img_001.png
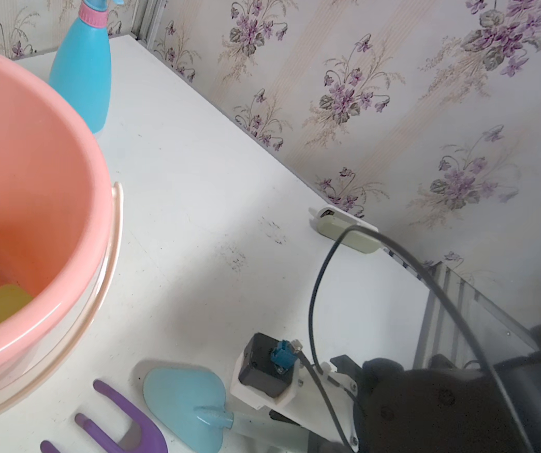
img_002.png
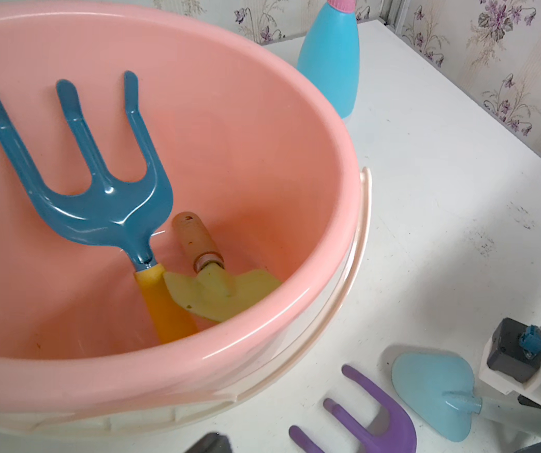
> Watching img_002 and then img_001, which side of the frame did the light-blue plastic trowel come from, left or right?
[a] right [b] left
a
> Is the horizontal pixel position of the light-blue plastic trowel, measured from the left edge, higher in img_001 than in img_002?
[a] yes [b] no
b
